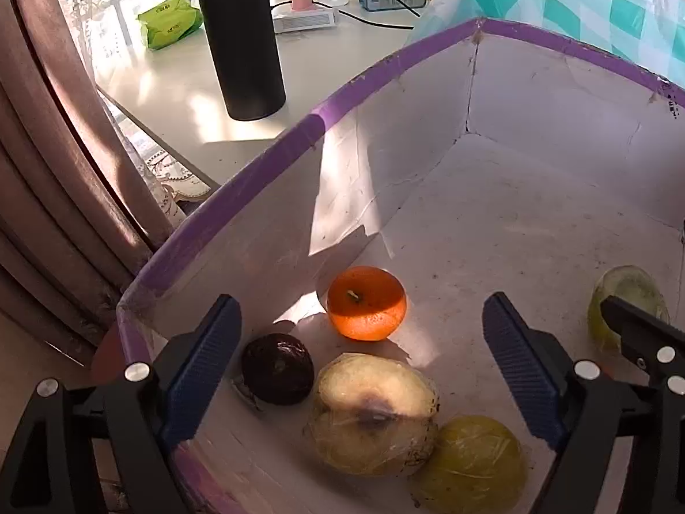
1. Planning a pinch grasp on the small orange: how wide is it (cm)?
approximately 4.4 centimeters
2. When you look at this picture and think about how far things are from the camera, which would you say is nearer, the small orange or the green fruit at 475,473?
the green fruit
